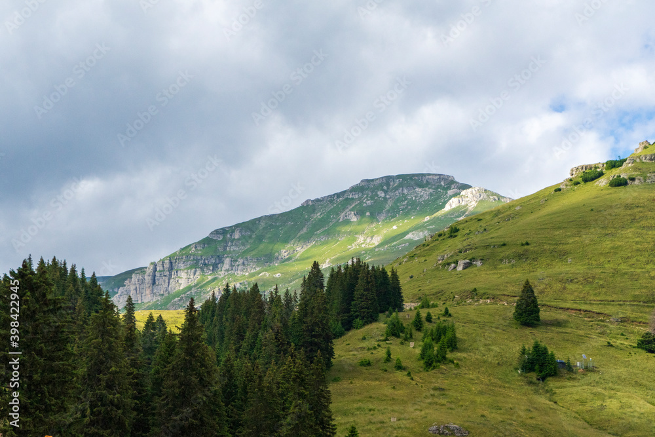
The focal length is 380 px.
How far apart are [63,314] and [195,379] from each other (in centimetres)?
1373

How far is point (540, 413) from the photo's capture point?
55.9m

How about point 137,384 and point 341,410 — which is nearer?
point 137,384

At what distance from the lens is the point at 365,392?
63625 mm

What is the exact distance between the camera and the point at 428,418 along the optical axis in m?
50.7

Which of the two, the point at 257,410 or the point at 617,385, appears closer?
the point at 257,410

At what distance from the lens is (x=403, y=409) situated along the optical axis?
179 feet

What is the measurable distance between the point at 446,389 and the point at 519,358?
2397 cm

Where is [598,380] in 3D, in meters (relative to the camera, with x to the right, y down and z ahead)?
(49.18, 29.50, 69.25)

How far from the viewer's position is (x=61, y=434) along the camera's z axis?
91.5ft

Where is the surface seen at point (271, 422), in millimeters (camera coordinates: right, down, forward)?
(-6232, 22668, 42438)

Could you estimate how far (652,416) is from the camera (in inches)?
2173

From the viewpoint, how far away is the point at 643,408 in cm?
5797

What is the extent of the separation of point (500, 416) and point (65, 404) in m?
52.0

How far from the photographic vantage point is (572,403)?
6144 centimetres

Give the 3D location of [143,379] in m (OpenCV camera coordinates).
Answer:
(-20.96, 18.24, 43.34)

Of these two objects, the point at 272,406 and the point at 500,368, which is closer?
the point at 272,406

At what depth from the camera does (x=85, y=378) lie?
34.8m

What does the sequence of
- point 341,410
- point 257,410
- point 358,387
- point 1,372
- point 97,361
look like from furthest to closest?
point 358,387 > point 341,410 > point 257,410 > point 97,361 > point 1,372

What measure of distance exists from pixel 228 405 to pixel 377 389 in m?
26.4

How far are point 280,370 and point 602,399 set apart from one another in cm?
5297

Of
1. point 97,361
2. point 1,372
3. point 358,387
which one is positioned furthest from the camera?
point 358,387

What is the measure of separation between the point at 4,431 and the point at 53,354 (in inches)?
202
